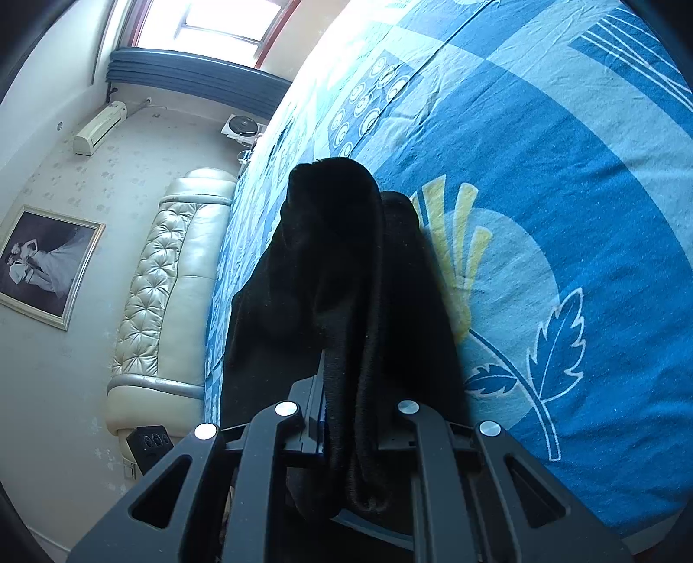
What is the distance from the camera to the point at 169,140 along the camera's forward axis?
6.164 feet

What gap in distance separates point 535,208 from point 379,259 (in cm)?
6.7

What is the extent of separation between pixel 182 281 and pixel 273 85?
2226 mm

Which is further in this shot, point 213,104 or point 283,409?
point 213,104

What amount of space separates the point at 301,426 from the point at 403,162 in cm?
15.8

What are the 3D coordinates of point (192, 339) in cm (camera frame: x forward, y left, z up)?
(112.5, 76.8, -23.8)

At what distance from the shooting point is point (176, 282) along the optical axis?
1232 millimetres

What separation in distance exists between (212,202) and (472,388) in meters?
1.847

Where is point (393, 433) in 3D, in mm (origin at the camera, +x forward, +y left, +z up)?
(74, -14, -45)

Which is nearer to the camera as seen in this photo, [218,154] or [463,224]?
[463,224]

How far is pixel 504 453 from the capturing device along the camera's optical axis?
0.054 metres

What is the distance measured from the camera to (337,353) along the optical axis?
0.100 m

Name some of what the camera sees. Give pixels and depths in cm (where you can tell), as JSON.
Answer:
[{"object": "padded cream headboard", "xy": [173, 282], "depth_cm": 122.9}, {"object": "black pants", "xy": [347, 277]}]

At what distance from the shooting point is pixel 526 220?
83mm

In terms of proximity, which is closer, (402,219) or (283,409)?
(283,409)

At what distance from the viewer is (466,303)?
4.12 inches

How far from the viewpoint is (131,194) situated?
4.840ft

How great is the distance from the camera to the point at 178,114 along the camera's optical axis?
2.067 m
